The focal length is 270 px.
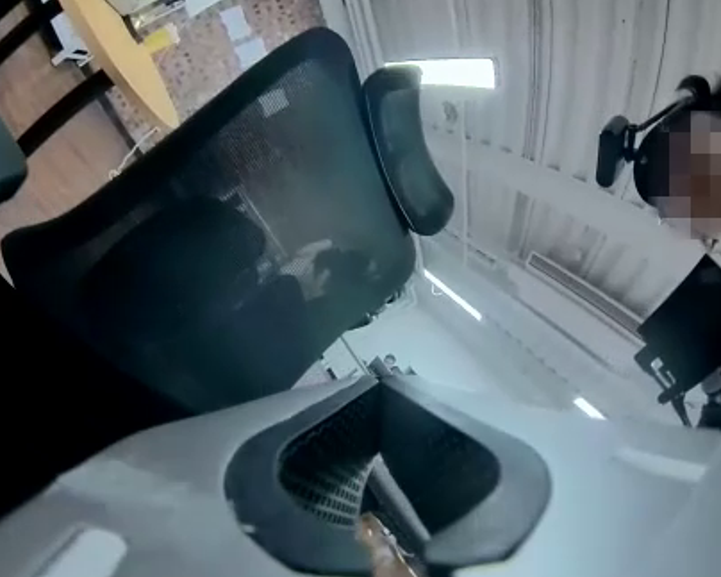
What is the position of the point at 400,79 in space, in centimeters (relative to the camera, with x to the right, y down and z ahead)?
(6.4, -33.5, 35.1)

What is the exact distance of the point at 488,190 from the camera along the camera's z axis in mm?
2417

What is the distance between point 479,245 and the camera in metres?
2.86

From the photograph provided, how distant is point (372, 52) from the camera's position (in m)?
1.96

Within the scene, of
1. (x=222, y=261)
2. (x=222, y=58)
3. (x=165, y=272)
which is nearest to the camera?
(x=165, y=272)

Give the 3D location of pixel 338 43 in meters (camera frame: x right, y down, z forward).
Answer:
(-0.035, -0.344, 0.287)

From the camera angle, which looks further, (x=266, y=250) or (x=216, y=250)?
(x=266, y=250)

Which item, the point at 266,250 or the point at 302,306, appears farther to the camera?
the point at 302,306

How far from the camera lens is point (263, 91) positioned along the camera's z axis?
266mm

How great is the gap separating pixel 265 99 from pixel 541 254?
9.319 feet

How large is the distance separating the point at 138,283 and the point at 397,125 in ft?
1.50

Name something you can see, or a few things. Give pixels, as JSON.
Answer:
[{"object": "headset", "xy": [614, 150]}]

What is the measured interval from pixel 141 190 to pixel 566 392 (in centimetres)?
418.4

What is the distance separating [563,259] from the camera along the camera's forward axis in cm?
218.2

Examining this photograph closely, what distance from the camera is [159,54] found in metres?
1.41

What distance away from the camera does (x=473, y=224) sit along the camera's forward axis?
292.2 cm

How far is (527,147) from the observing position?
1.79 meters

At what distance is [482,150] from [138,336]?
2.66 m
